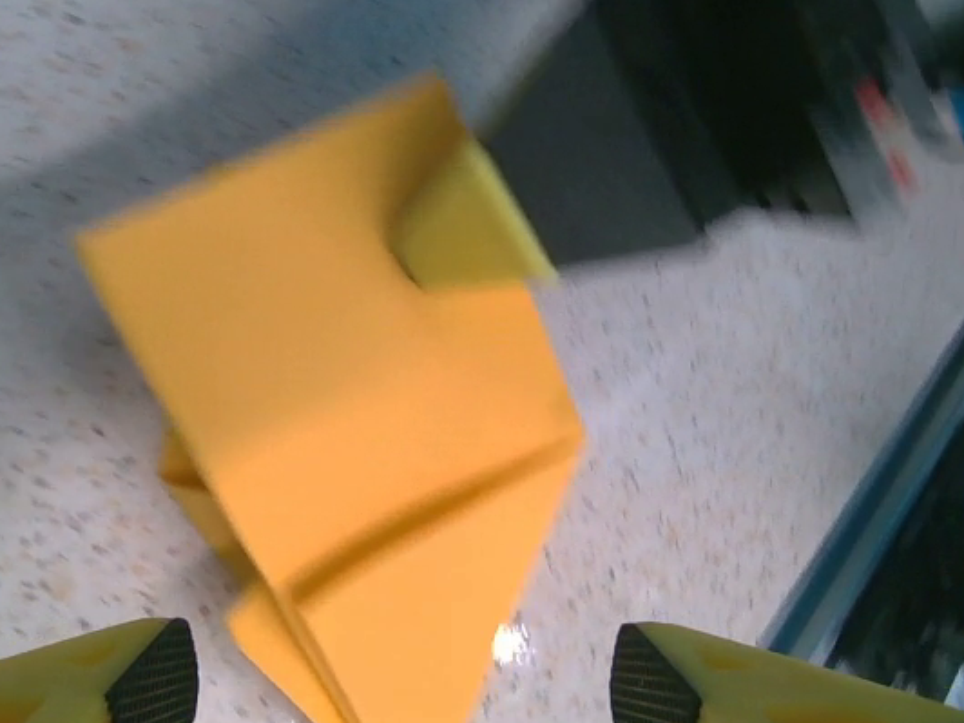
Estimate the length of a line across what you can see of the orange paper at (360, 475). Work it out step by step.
Actual span ~ 11.2 cm
Edges: (206, 535), (568, 396)
Span in pixels = sqrt((568 - 206)**2 + (535 - 396)**2) = 388 px
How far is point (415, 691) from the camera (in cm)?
20.2
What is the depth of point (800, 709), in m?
0.068
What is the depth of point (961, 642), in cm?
36.4
